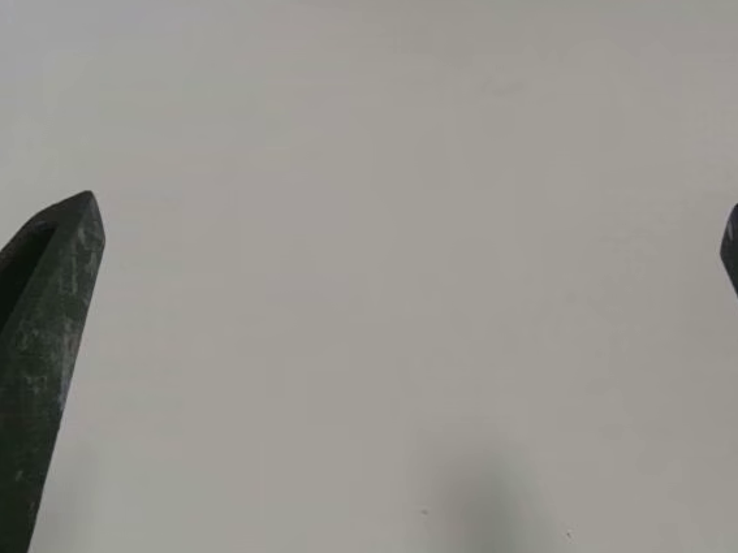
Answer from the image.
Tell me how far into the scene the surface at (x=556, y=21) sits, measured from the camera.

That's 34.5 centimetres.

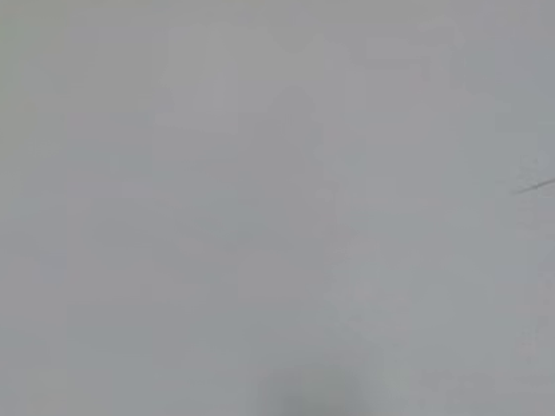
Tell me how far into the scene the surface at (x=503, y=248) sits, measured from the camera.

That's 26.2 centimetres.

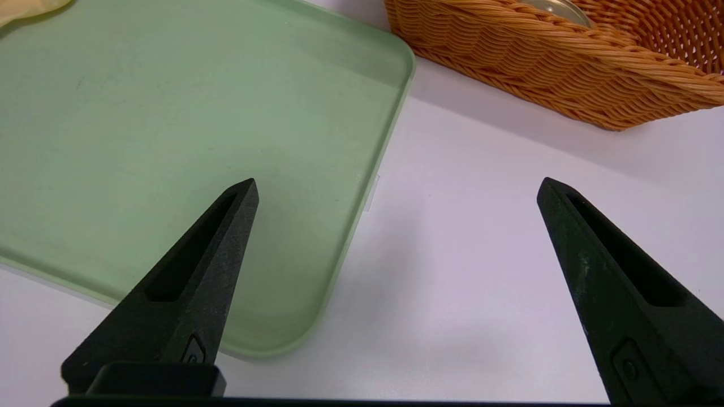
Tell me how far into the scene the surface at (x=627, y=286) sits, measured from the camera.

That's 7.4 centimetres.

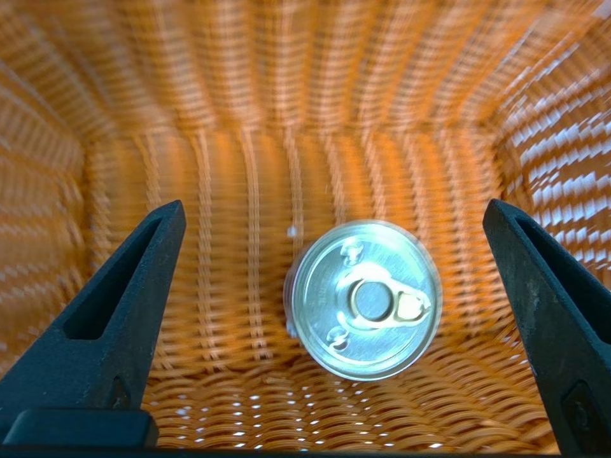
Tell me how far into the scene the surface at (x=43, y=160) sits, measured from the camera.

That's 17.5 centimetres.

